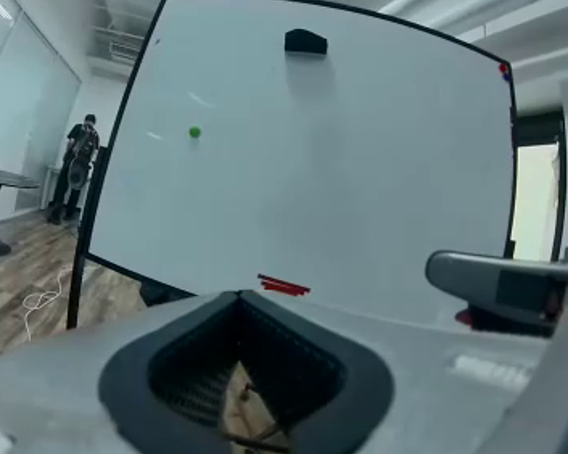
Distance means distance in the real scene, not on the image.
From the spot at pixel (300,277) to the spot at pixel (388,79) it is 0.569 m.
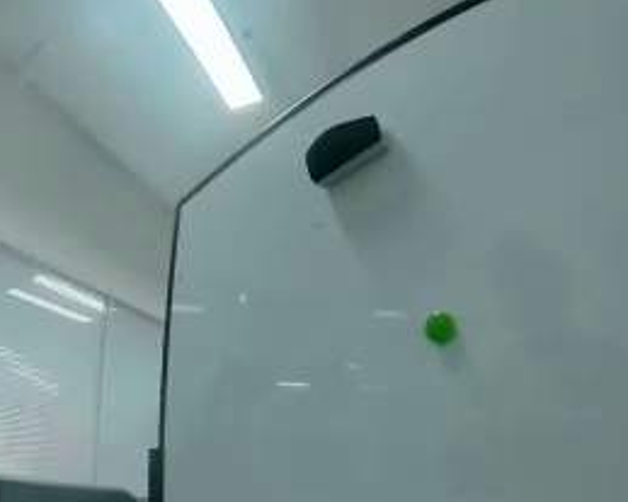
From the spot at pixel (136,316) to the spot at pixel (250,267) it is 2.786 m.
